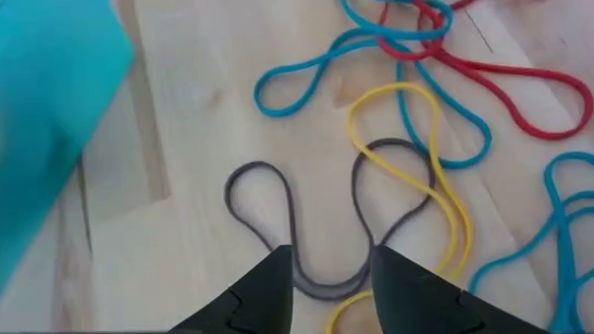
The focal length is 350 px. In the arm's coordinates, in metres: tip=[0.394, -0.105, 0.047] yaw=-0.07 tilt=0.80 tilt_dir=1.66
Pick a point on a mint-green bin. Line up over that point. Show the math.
Mint-green bin: pixel (42, 52)
Spot straight below the gripper: (340, 282)
Offset right in the image ≈ -0.119 m
Offset up in the image ≈ 0.090 m
Image right, in the arm's axes = (cos(yaw), sin(yaw)) = (cos(-0.07), sin(-0.07)) = (0.998, -0.070)
Image up, in the arm's axes = (-sin(yaw), cos(yaw)) = (0.070, 0.998)
Move = offset right × image right + offset up × image up = -0.119 × (0.998, -0.070) + 0.090 × (0.070, 0.998) = (-0.112, 0.098) m
Goal = tip + move = (0.394, -0.105) + (-0.112, 0.098) = (0.282, -0.007) m
Length of the move = √((-0.112)² + 0.098²) = 0.149 m
Lined up before moving (within 0.02 m)? 0.149 ≥ 0.02, so no
